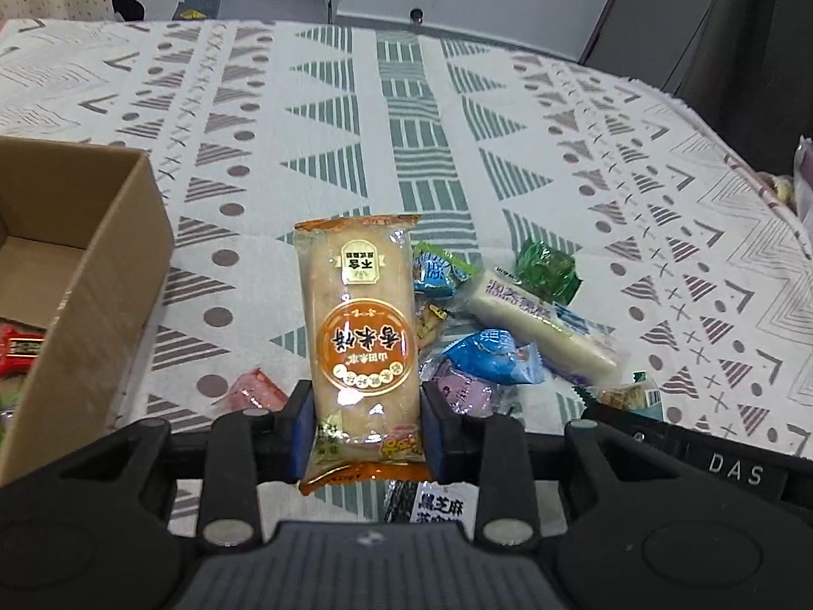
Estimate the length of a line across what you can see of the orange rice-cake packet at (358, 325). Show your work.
Actual size ≈ 8.2 cm
Opposite edges: (355, 216), (363, 463)
Apparent size = sqrt((363 - 355)^2 + (463 - 216)^2) = 247 px
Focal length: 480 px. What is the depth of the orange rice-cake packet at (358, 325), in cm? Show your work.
Distance from the camera = focal length * actual size / apparent size = 480 * 8.2 / 247 = 15.9 cm
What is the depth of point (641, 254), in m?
0.403
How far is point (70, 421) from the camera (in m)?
0.179
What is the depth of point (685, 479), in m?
0.063
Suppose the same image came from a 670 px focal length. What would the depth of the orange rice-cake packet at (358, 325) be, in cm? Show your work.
Distance from the camera = focal length * actual size / apparent size = 670 * 8.2 / 247 = 22.2 cm
